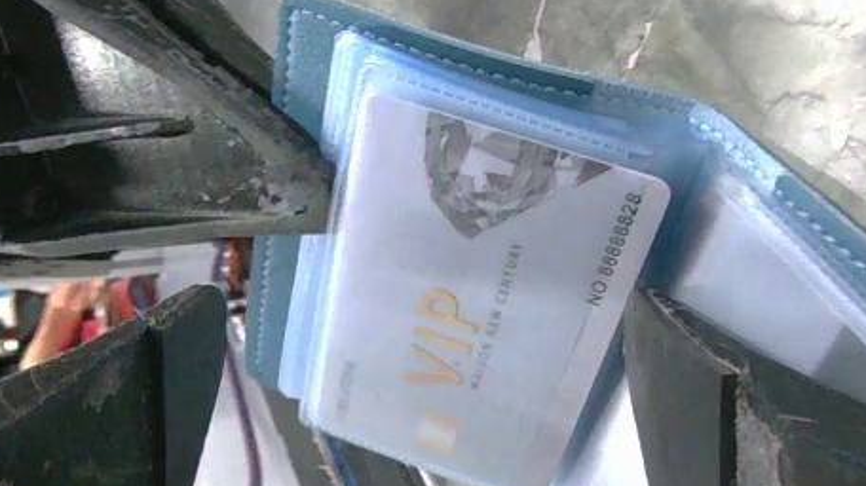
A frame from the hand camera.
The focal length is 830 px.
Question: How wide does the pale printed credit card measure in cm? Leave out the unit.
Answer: 5.5

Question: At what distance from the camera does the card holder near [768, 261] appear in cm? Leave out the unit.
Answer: 12.9

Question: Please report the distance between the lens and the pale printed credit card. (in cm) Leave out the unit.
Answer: 14.7

